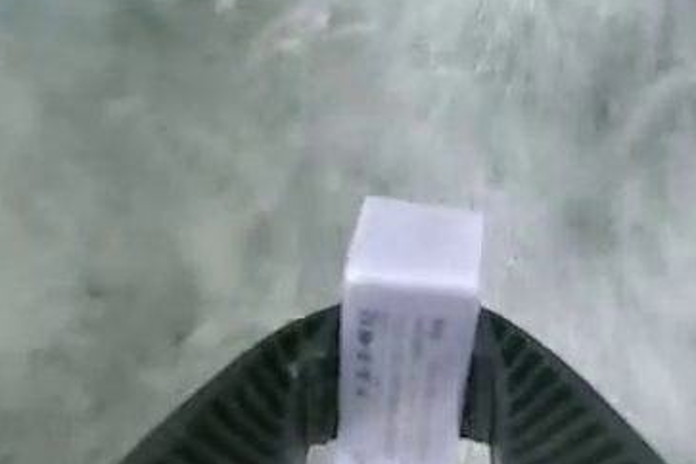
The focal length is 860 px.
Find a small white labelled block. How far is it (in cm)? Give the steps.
Position in the image: (413, 282)
Edge pixels: (340, 392), (462, 408)
Apparent size = √((462 - 340)² + (408 - 392)²) = 123 px
Physical size ≈ 1.8 cm
Distance = focal length × physical size / apparent size = 860 × 1.8 / 123 = 12.6 cm
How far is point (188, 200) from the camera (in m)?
0.193
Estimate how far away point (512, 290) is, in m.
0.200
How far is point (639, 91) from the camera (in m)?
0.182
